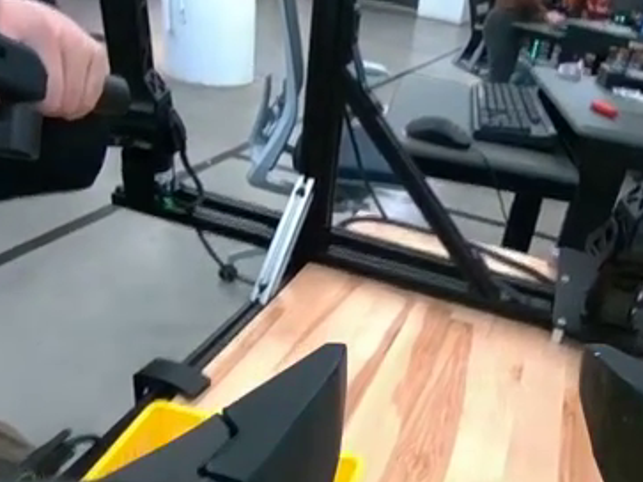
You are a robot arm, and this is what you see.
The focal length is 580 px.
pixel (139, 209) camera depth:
79.8cm
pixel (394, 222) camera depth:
81.6cm
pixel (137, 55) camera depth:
71.3cm
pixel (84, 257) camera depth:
230.9cm
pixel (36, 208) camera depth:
263.1cm
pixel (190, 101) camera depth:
408.0cm
